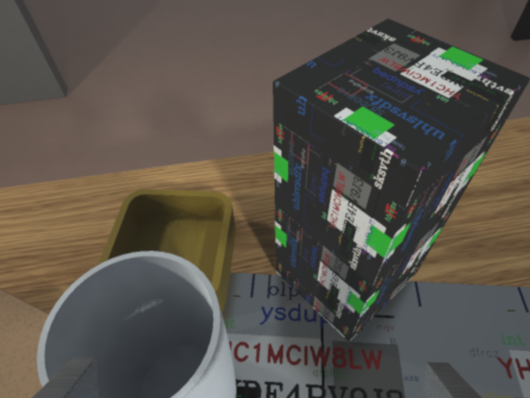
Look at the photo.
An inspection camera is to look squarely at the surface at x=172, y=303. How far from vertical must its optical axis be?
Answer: 88°
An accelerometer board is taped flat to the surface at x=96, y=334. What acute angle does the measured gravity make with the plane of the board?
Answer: 1°
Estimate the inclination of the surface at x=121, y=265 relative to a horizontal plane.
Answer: 88°
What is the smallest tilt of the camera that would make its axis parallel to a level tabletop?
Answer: 50°
